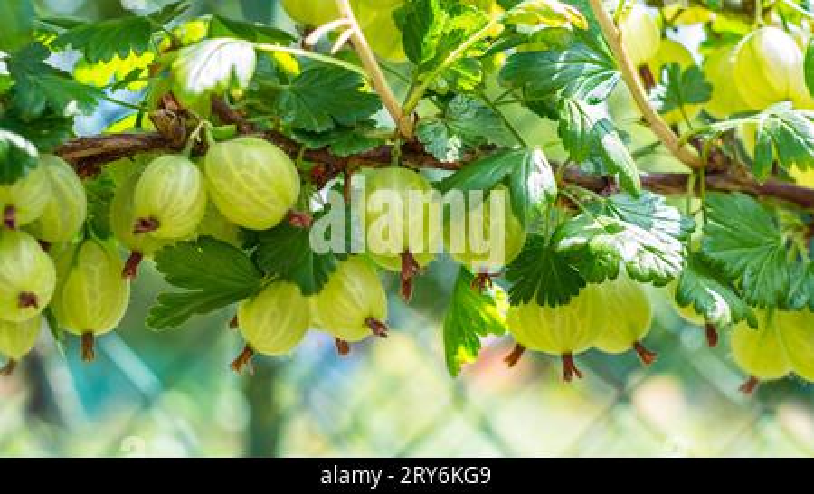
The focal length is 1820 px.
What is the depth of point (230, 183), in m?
0.378
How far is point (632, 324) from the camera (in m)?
0.428
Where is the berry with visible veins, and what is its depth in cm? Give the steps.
Location: (91, 292)
Edges: (85, 361), (94, 239)
Span in the image = √((94 - 85)² + (361 - 239)²) = 122 px
Physical span ≈ 2.6 cm
Depth = focal length × physical span / span in the image = 1820 × 2.6 / 122 = 38.8 cm
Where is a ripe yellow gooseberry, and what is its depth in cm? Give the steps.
Location: (400, 221)
Edges: (389, 167), (409, 297)
Span in the image = √((409 - 389)² + (297 - 167)²) = 132 px
Physical span ≈ 2.8 cm
Depth = focal length × physical span / span in the image = 1820 × 2.8 / 132 = 38.6 cm
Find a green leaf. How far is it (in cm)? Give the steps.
Location: (626, 239)
Edges: (554, 237), (682, 239)
Span in the image = √((682 - 554)² + (239 - 237)²) = 128 px
Physical span ≈ 2.7 cm
Depth = focal length × physical span / span in the image = 1820 × 2.7 / 128 = 38.4 cm
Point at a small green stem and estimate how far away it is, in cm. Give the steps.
Location: (445, 66)
Edges: (404, 107), (498, 19)
Span in the image = √((498 - 404)² + (107 - 19)²) = 129 px
Physical span ≈ 2.8 cm
Depth = focal length × physical span / span in the image = 1820 × 2.8 / 129 = 39.5 cm
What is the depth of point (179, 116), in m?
0.388
